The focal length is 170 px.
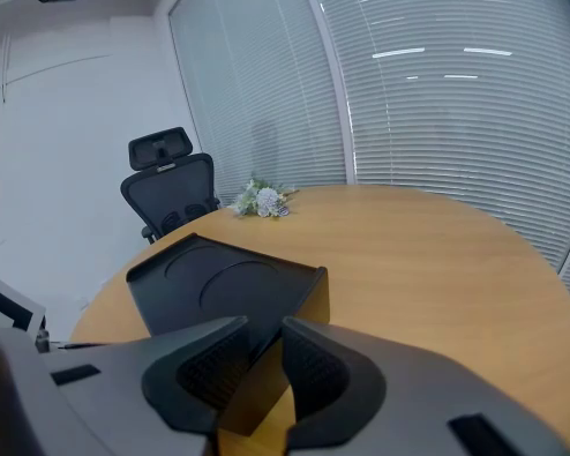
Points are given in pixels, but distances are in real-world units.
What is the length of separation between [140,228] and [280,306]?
150.1 cm

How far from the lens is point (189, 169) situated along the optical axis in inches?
33.13

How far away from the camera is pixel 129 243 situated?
41.45 inches

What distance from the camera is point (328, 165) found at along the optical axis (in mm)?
804

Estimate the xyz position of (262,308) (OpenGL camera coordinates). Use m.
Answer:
(-0.017, -0.065, -0.132)

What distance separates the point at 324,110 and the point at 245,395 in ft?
2.941

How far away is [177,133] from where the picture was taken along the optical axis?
2.399ft

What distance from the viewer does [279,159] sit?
3.083 feet

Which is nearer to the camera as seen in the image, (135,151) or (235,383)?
(235,383)

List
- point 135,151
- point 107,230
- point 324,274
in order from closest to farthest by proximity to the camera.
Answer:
point 324,274 → point 135,151 → point 107,230

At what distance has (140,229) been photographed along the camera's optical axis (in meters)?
1.110

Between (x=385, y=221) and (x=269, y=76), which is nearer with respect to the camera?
(x=385, y=221)

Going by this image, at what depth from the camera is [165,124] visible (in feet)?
3.617

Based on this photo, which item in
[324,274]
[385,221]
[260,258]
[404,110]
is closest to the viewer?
[324,274]

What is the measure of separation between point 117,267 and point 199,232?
1.169m

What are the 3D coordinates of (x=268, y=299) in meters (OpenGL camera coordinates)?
(-0.013, -0.060, -0.138)

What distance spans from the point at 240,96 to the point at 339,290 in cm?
111.8

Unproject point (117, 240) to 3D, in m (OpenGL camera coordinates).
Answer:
(-1.264, -0.089, -0.972)

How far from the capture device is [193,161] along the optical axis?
831 millimetres

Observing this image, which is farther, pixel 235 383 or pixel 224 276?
pixel 224 276

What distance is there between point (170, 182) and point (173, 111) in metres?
0.807

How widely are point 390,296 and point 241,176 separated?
45.29 inches

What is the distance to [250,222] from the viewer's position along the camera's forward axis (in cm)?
50.8
